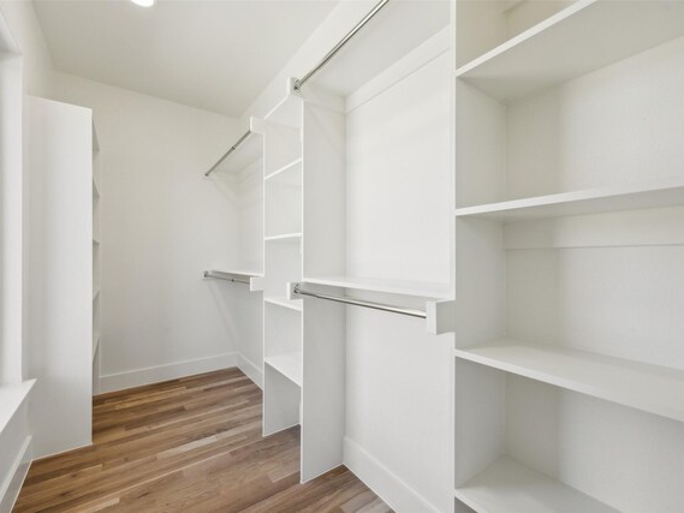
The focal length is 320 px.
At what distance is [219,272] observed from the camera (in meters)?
3.16

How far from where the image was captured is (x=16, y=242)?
172 cm

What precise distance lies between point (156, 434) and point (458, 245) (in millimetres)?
2417

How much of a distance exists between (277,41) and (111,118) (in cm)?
176

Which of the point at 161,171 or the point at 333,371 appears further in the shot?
the point at 161,171

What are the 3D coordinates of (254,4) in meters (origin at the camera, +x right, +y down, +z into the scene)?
(-0.51, -1.47, 1.88)

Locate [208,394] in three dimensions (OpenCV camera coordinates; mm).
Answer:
(-1152, 1198, 2818)

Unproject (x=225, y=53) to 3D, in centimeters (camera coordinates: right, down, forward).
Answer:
(-84, -148, 236)

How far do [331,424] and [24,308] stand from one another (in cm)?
182

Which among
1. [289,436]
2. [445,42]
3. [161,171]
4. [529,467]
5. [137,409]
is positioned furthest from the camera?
[161,171]

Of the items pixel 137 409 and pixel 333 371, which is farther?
pixel 137 409

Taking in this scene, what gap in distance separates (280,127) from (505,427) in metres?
2.06

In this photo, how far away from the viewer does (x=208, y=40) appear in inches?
87.8

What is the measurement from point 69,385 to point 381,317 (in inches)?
78.4

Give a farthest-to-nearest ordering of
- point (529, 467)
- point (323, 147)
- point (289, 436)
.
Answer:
point (289, 436) > point (323, 147) > point (529, 467)

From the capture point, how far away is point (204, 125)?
333 centimetres

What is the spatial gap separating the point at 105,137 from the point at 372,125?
2.55m

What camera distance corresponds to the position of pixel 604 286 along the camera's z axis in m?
0.85

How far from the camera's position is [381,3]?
1113 millimetres

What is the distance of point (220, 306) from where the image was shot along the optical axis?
3417 mm

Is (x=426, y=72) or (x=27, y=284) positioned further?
(x=27, y=284)

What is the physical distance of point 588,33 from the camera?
2.39ft

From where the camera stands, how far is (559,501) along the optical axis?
86 centimetres
